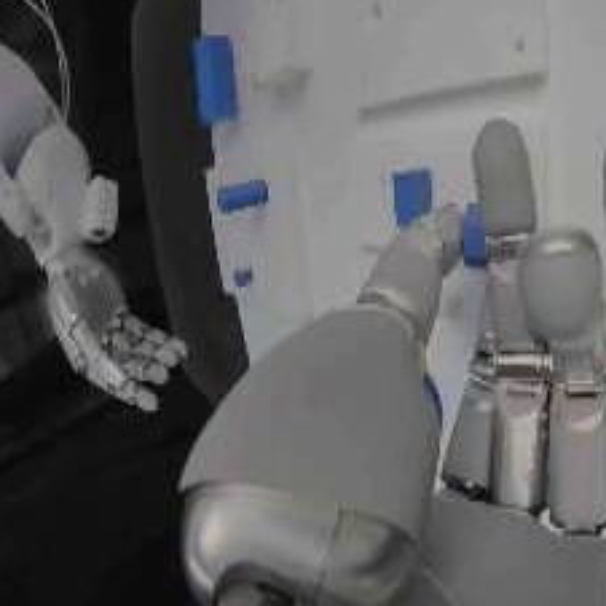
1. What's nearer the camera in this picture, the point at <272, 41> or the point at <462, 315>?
point at <462, 315>
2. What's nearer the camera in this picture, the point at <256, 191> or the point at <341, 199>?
point at <341, 199>
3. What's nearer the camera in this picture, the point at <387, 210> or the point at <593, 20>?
point at <593, 20>
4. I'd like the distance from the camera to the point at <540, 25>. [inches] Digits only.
4.3
